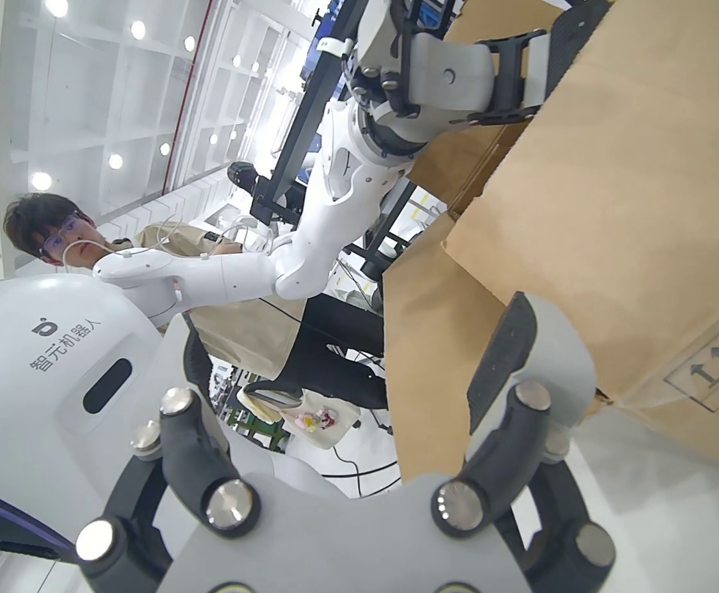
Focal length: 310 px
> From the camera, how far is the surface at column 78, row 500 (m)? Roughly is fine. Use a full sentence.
The surface at column 78, row 500 lies at roughly 0.27m from the camera.
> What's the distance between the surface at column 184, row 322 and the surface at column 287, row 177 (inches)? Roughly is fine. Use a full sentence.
The vector from the surface at column 184, row 322 to the surface at column 287, row 177 has a length of 33in.
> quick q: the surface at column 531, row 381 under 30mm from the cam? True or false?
false
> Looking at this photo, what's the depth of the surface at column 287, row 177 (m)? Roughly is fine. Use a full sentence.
Measured from the camera, the surface at column 287, row 177 is 0.86m away.
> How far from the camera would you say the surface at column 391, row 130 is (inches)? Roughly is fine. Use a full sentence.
Seen from the camera, the surface at column 391, row 130 lies at a depth of 9in.
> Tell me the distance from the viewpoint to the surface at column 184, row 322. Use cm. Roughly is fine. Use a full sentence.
The surface at column 184, row 322 has a depth from the camera of 11cm.
